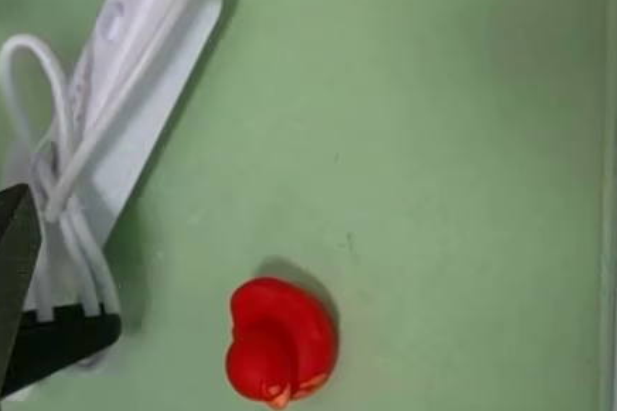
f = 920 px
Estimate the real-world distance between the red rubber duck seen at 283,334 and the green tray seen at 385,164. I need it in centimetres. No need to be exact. 8
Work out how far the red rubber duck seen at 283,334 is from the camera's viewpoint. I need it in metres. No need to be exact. 0.35
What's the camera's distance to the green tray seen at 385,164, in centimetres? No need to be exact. 35
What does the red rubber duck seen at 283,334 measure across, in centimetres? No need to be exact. 4
